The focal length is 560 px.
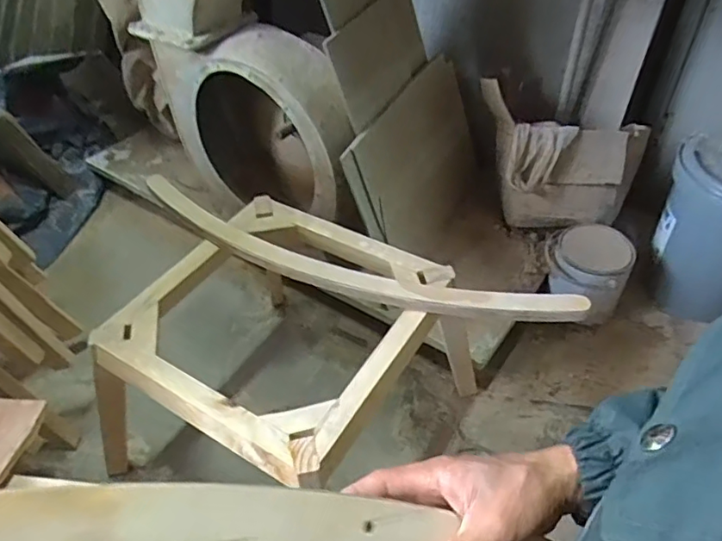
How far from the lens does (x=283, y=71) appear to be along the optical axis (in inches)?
42.80

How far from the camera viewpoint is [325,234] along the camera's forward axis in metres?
1.085

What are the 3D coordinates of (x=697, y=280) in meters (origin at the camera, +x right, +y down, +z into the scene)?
(0.878, 0.026, 1.453)

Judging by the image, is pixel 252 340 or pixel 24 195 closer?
pixel 252 340

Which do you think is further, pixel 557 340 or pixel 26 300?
pixel 557 340

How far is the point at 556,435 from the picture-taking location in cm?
119.1

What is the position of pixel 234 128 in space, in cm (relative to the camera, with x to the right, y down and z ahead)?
(-36.5, -40.9, 160.8)

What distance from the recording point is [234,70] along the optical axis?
1153mm

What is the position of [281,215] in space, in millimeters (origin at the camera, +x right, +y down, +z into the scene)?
(-158, -108, 1101)

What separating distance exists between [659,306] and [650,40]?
31.00 inches

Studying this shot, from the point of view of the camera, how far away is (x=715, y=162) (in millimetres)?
1306

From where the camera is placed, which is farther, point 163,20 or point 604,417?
point 163,20

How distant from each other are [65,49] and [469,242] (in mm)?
1746

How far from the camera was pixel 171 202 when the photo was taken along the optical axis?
109.9cm

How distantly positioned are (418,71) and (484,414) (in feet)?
2.594

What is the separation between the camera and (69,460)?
1177 millimetres

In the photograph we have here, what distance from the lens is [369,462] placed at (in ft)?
3.704

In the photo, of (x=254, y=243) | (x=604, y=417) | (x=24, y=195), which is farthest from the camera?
(x=24, y=195)

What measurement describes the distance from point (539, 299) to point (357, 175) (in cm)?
46.5

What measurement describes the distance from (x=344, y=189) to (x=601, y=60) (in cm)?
91.5

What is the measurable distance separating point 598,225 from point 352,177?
26.37 inches

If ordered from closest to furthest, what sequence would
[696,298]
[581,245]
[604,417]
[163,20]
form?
[604,417]
[163,20]
[581,245]
[696,298]

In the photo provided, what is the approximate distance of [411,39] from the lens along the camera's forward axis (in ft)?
4.152
